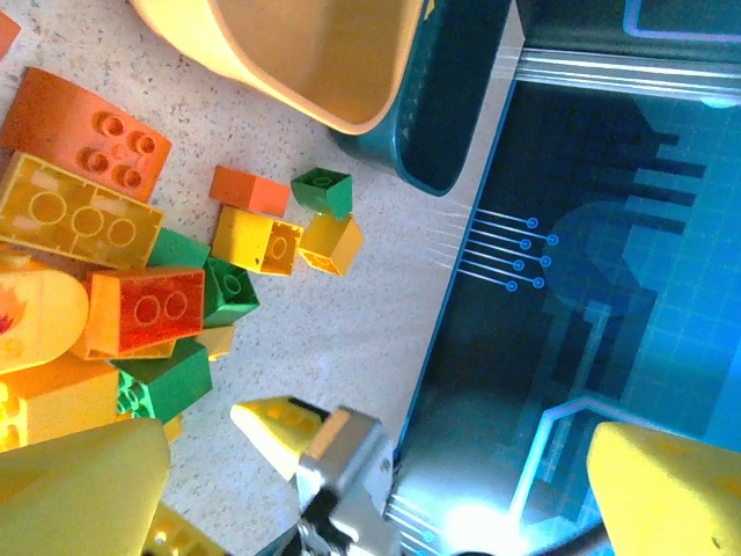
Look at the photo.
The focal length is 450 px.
**Is the yellow lego at (x=256, y=242)'s width under 2 cm?**
no

**Is the yellow lego at (x=256, y=242) farther from the camera than the green lego at (x=322, y=191), or is it the other way around?**
the green lego

**What's the physical length of the yellow lego at (x=256, y=242) in cm?**
4.8 cm

